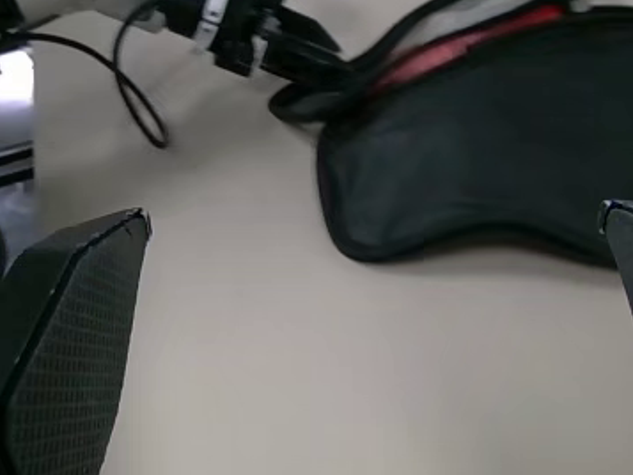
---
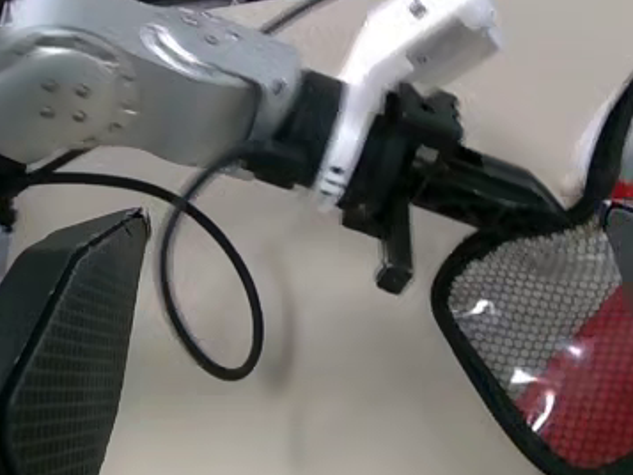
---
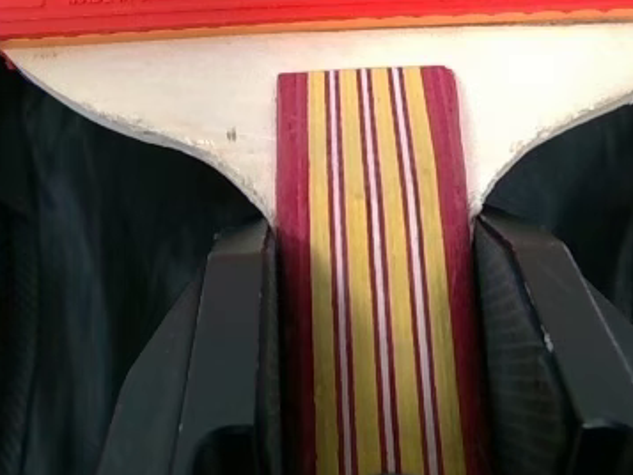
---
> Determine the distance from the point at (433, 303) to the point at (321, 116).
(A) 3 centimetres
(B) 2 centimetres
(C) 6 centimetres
(A) 3 centimetres
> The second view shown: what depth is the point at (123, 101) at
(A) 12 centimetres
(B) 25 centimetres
(B) 25 centimetres
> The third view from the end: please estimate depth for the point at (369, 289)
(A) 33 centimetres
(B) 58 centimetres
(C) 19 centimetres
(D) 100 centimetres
(A) 33 centimetres
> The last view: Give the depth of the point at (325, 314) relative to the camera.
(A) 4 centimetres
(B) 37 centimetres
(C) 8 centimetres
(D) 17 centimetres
(C) 8 centimetres
